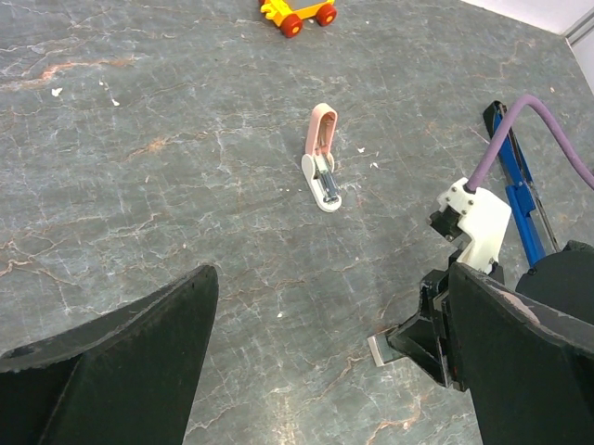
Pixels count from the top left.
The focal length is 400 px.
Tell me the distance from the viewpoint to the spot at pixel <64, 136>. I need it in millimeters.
It's about 373 mm away.
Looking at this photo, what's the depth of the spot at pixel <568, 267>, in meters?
0.197 m or so.
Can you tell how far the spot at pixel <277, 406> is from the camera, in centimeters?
Roughly 34.4 cm from the viewpoint.
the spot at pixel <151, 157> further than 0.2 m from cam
Yes.
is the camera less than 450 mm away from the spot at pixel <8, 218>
Yes.
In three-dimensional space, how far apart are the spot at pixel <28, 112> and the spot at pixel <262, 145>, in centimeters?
Just about 20.8 cm.
